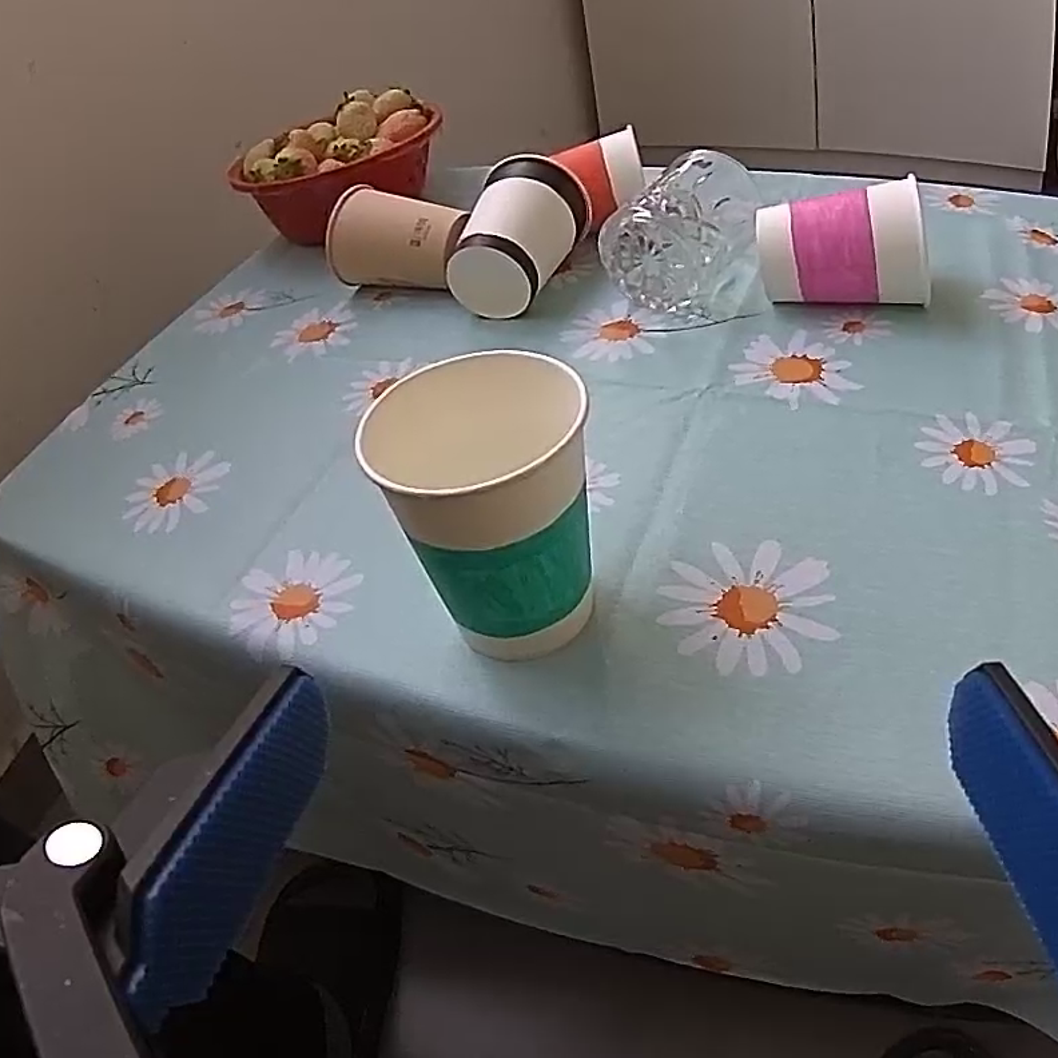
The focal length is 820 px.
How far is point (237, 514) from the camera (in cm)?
37.0
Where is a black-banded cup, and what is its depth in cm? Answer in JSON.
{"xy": [516, 235], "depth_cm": 45.8}
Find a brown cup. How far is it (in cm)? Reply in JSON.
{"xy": [389, 235], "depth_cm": 49.2}
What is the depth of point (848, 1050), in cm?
47.5
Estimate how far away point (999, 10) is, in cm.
132.9
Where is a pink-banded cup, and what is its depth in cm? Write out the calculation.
Location: (844, 257)
Endpoints: (835, 192), (851, 306)
Span in the image = √((851 − 835)² + (306 − 192)²) = 115 px
Physical span ≈ 6.3 cm
Distance = focal length × physical span / span in the image = 820 × 6.3 / 115 = 44.9 cm
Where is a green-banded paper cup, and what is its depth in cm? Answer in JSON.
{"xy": [497, 504], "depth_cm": 23.2}
